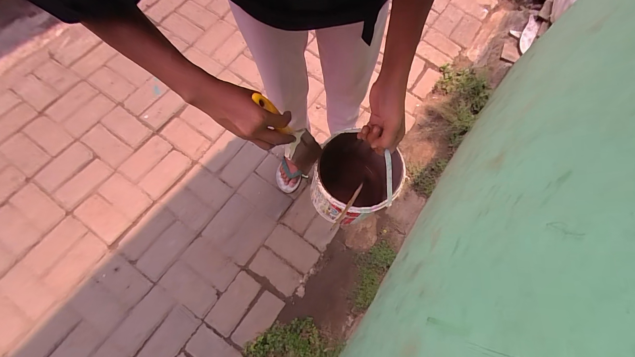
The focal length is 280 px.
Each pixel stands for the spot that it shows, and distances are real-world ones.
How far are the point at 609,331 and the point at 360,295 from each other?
0.821m

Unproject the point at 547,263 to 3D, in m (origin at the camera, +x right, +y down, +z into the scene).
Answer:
(0.299, 0.110, 0.368)

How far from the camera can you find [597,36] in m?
0.677

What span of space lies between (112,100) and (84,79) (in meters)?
0.223

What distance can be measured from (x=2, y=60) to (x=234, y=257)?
155.2 cm

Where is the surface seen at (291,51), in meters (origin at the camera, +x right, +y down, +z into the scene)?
(-0.061, -0.304, 0.679)

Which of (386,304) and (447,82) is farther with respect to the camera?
(447,82)

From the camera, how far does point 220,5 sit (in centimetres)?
152.7

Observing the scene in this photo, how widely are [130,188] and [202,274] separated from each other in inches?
18.49

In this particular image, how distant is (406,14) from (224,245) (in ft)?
3.165

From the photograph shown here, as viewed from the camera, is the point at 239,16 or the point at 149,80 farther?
the point at 149,80

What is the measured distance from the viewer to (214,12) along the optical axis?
1514 mm

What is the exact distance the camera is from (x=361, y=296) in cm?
101.4

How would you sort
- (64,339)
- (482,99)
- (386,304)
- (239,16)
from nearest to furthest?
(239,16)
(386,304)
(64,339)
(482,99)

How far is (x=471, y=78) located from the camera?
1.402m

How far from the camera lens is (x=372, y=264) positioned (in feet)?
3.501

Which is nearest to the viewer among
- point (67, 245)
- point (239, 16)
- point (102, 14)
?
point (102, 14)

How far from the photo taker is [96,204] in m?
1.119

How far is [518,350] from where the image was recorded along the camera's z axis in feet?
1.078

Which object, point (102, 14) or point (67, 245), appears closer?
point (102, 14)

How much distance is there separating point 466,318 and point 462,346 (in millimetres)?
50

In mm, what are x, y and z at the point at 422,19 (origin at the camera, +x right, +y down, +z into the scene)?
(148, -225, 401)

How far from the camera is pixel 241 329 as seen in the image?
0.984 metres
